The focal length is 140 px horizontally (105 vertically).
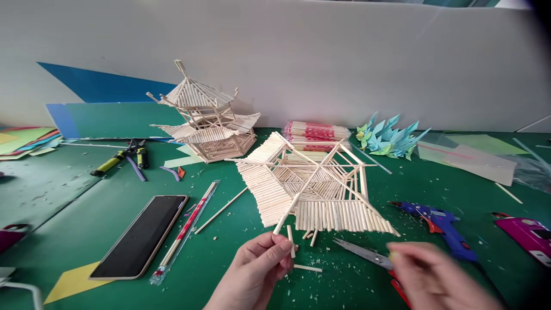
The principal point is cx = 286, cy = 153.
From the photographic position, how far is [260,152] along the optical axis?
0.293 meters

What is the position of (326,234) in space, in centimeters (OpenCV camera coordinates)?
(7.9, 21.2, 26.8)

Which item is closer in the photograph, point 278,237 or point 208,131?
point 278,237

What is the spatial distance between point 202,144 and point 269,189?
1.242ft

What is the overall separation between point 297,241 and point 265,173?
0.184 meters

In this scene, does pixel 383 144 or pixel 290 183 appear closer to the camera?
pixel 290 183

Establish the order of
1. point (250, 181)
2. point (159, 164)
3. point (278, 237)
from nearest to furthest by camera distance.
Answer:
point (278, 237), point (250, 181), point (159, 164)

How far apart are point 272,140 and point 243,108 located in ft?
0.798

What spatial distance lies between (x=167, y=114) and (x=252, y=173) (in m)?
0.523

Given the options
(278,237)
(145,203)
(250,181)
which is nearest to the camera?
(278,237)

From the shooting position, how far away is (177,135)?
1.127ft

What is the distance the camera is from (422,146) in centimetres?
51.4

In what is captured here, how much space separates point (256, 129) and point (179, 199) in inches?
15.71

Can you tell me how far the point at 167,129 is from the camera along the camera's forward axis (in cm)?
35.1

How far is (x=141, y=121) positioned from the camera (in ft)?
1.601

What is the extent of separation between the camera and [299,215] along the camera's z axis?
0.190 m

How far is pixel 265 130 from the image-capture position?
575 mm

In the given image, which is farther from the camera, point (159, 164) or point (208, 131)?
point (159, 164)

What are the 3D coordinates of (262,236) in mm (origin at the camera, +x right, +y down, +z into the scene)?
(-31, 147, 179)

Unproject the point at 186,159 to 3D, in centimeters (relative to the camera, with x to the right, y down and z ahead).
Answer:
(-30.6, 2.6, 41.7)

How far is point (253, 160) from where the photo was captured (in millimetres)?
275

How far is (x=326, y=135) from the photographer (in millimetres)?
458

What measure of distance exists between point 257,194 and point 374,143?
1.469ft
